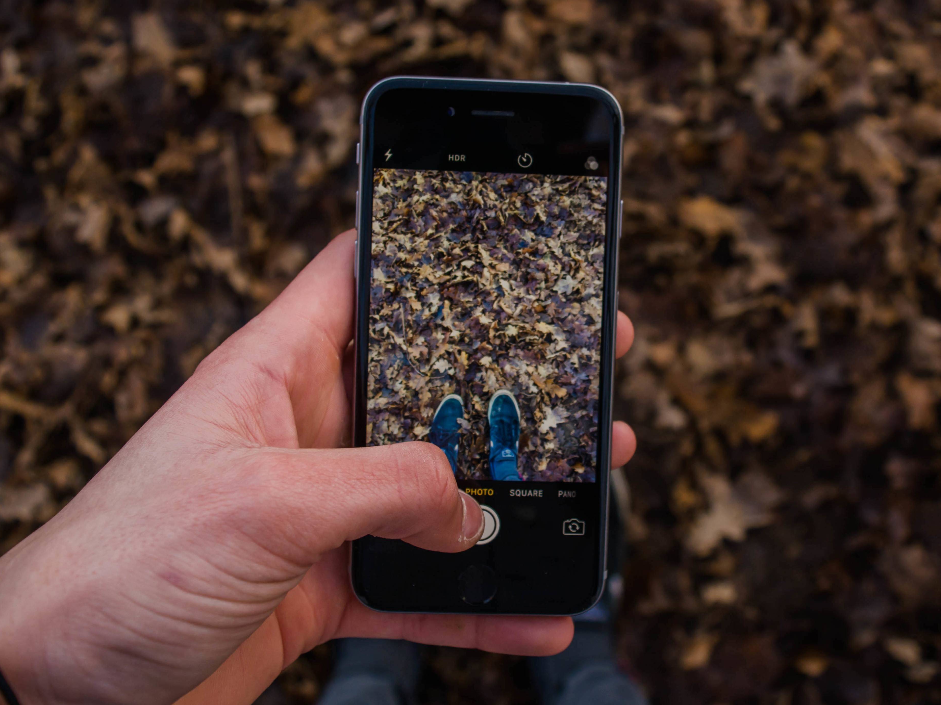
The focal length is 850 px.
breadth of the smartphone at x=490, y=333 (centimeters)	7.4
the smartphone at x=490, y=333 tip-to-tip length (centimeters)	15.2
